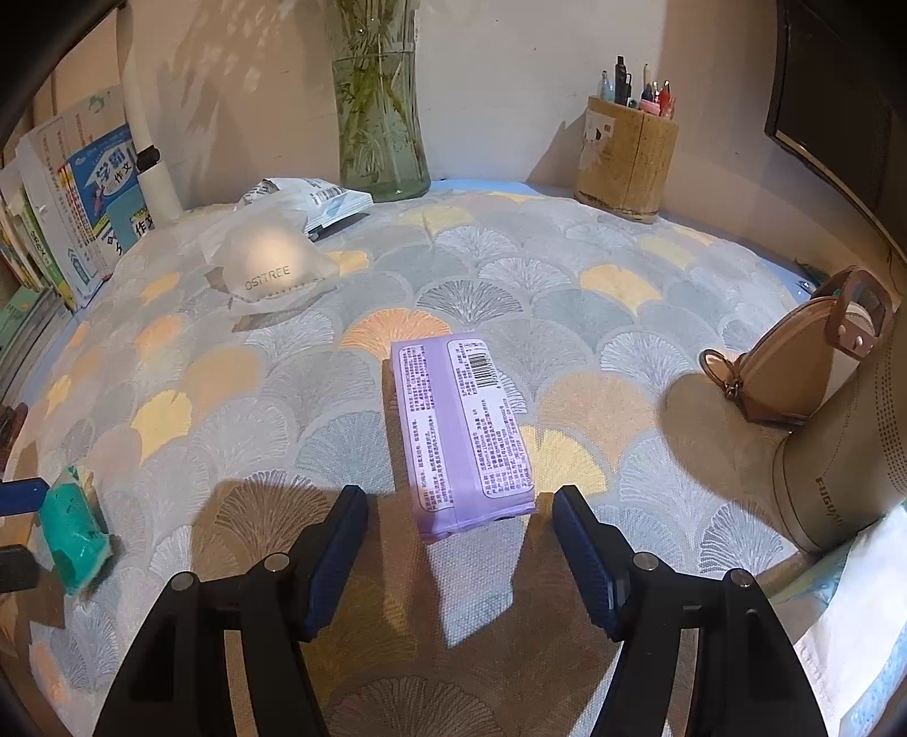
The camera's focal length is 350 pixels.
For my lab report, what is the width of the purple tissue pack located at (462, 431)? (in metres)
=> 0.039 m.
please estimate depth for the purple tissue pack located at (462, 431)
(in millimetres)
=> 118 mm.
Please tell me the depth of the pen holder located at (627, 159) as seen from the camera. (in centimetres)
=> 23.1 cm.
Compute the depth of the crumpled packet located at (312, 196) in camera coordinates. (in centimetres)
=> 22.1 cm.
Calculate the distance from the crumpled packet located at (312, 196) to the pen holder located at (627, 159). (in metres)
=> 0.272 m.
